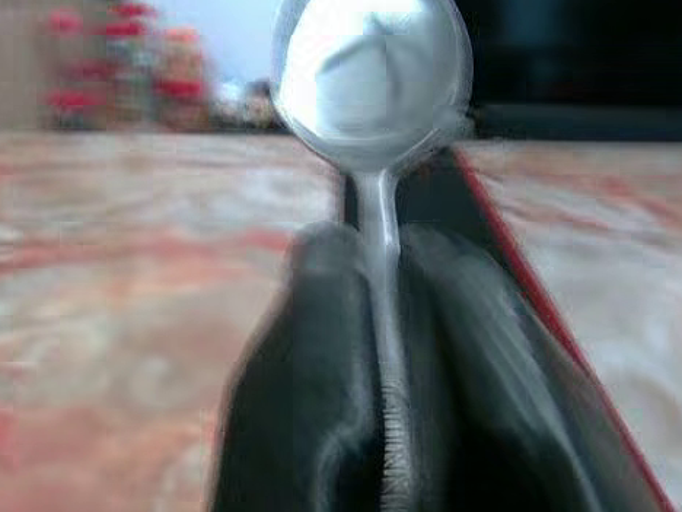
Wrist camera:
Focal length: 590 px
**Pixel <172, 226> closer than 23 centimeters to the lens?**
nope

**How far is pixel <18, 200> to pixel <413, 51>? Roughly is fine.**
approximately 51 centimeters

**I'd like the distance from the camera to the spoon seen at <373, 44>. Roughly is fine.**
approximately 13 centimeters

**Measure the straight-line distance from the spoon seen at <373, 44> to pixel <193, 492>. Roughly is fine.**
approximately 19 centimeters

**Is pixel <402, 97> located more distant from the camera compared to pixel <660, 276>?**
nope

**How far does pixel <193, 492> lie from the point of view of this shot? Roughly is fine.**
approximately 23 centimeters

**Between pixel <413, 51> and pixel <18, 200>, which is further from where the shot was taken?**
pixel <18, 200>

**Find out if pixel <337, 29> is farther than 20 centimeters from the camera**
nope

